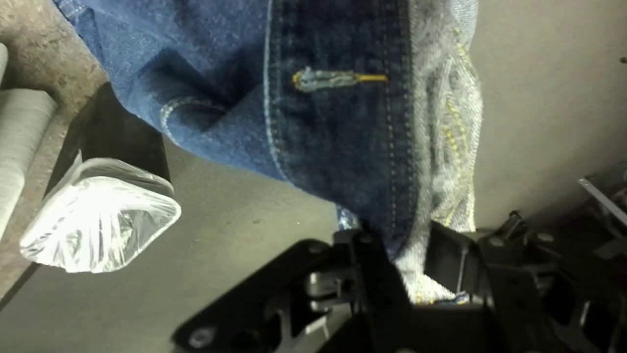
<question>Tell me the distance from the viewpoint to the point at (225, 237).</question>
<answer>Depth: 2.07m.</answer>
<question>What depth does the camera see the point at (600, 298) at?</question>
<answer>The point at (600, 298) sits about 0.09m away.</answer>
<question>distance the point at (172, 219) and the point at (468, 272)</question>
<answer>~1.10m</answer>
<question>How far from the camera would you say the point at (166, 327) is?</question>
<answer>About 2.69m.</answer>
